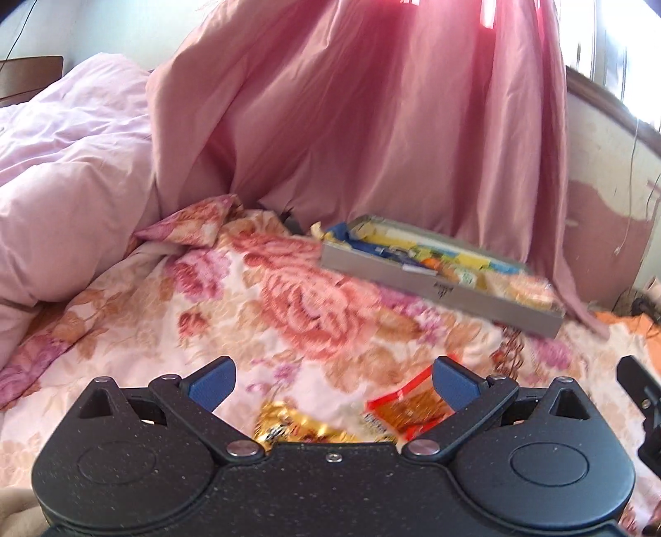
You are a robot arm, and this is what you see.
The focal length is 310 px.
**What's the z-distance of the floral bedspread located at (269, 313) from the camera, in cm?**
I'd estimate 36.9 cm.

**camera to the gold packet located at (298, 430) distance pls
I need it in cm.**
I'd estimate 26.6 cm.

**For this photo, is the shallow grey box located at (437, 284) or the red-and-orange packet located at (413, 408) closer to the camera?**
The red-and-orange packet is nearer the lens.

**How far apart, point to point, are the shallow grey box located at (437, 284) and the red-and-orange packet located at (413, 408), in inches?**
About 6.1 in, straight-line.

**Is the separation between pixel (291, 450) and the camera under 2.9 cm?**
Nope

